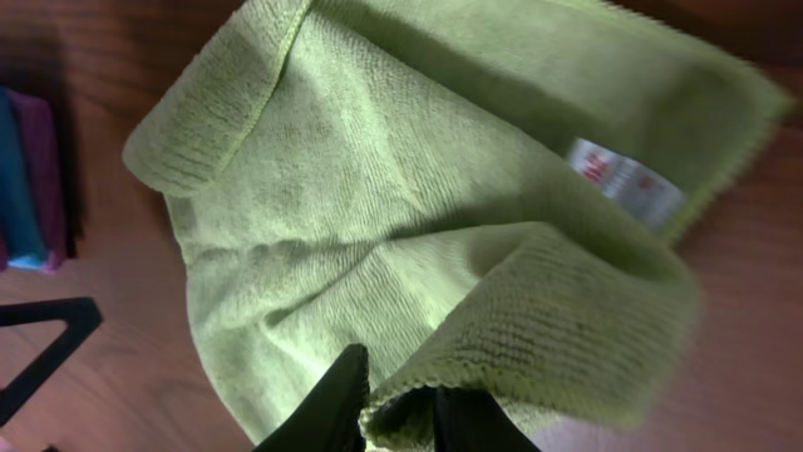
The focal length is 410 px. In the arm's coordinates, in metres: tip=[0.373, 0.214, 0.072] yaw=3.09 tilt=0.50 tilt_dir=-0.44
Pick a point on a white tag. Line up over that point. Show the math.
White tag: pixel (634, 186)
Spot straight below the gripper: (396, 373)
Error right in the image: about 0.046 m
Error up in the image: about 0.038 m
Image right, in the arm's axes = (cos(yaw), sin(yaw)) = (cos(3.09), sin(3.09)) = (-0.999, 0.052)
Image up, in the arm's axes = (-sin(yaw), cos(yaw)) = (-0.052, -0.999)
Move = error right * image right + error up * image up = 0.046 * (-0.999, 0.052) + 0.038 * (-0.052, -0.999) = (-0.048, -0.036) m
Target = tip + move = (0.373, 0.214) + (-0.048, -0.036) = (0.325, 0.178) m
Distance to move = sqrt((-0.048)^2 + (-0.036)^2) = 0.060 m
Lined up before the move (within 0.02 m)? 0.060 >= 0.02, so no
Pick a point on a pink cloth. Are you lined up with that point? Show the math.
Pink cloth: pixel (31, 108)
Spot straight below the gripper: (396, 373)
Error right in the image: about -0.323 m
Error up in the image: about 0.064 m
Image right, in the arm's axes = (cos(yaw), sin(yaw)) = (cos(3.09), sin(3.09)) = (-0.999, 0.052)
Image up, in the arm's axes = (-sin(yaw), cos(yaw)) = (-0.052, -0.999)
Move = error right * image right + error up * image up = -0.323 * (-0.999, 0.052) + 0.064 * (-0.052, -0.999) = (0.319, -0.081) m
Target = tip + move = (0.373, 0.214) + (0.319, -0.081) = (0.692, 0.133) m
Distance to move = sqrt(0.319^2 + (-0.081)^2) = 0.329 m
Lined up (within 0.02 m)? 0.329 >= 0.02, so no
